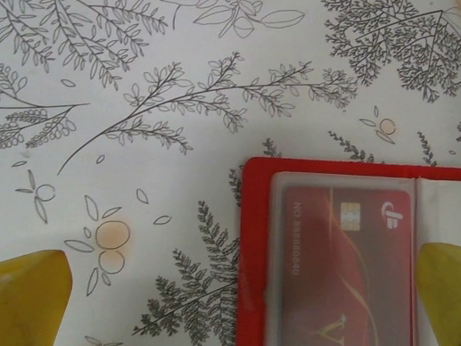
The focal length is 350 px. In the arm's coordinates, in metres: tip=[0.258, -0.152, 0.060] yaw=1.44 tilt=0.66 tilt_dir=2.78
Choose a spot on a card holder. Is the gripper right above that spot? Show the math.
Card holder: at (255, 261)
Where the gripper would land: (222, 244)
Gap right in the image ≈ 0.013 m
Gap up in the image ≈ -0.006 m
Image right, in the arm's axes = (cos(yaw), sin(yaw)) = (cos(1.44), sin(1.44)) = (0.130, 0.991)
Image up, in the arm's axes = (-sin(yaw), cos(yaw)) = (-0.991, 0.130)
Move = gap right · image right + gap up · image up = 0.013 · (0.130, 0.991) + (-0.006) · (-0.991, 0.130) = (0.008, 0.012) m
Target = tip + move = (0.258, -0.152) + (0.008, 0.012) = (0.266, -0.140) m
Distance to move = √(0.008² + 0.012²) = 0.014 m
Lined up (within 0.02 m)? 0.014 < 0.02, so yes
